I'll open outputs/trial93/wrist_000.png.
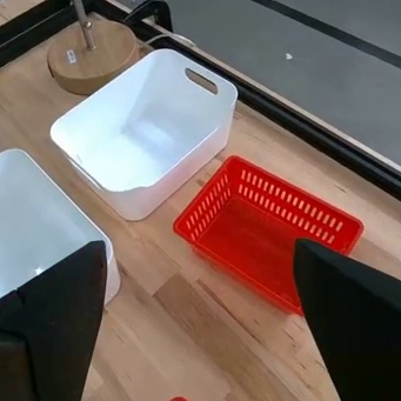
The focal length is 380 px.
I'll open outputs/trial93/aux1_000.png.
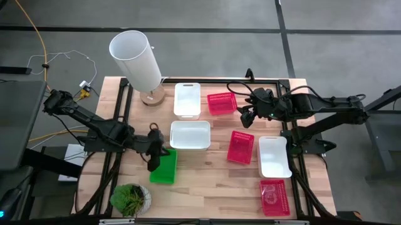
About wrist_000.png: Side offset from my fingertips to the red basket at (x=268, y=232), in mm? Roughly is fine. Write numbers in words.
right: one hundred two millimetres
